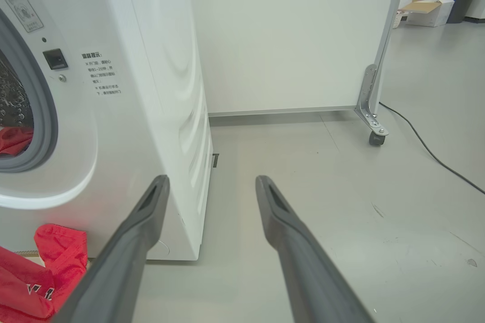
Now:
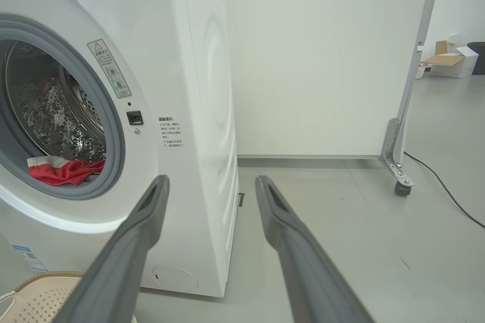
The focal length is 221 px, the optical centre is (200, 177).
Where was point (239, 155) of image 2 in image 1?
[210, 114]
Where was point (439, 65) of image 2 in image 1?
[415, 13]
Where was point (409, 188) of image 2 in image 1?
[383, 137]
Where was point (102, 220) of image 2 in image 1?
[49, 193]
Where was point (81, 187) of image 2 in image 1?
[17, 157]
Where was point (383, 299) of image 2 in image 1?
[356, 249]
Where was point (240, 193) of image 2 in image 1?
[214, 154]
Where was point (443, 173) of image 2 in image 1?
[416, 121]
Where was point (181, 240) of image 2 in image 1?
hidden
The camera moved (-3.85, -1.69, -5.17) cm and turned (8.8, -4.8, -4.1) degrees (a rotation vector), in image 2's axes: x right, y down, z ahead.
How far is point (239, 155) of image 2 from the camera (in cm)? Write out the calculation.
Match in image 1: (210, 114)
Lens distortion: small
With the camera's turn undone = (210, 114) rotated by (-8.8, 4.8, 4.1) degrees = (231, 151)
Shift in x = 231 − 239 = -8 px, too small to triangulate
Depth by eye ≈ 105.1 cm
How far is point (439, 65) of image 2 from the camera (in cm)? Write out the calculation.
Match in image 1: (415, 13)
Lens distortion: too large to triangulate
Depth by eye ≈ 236.9 cm
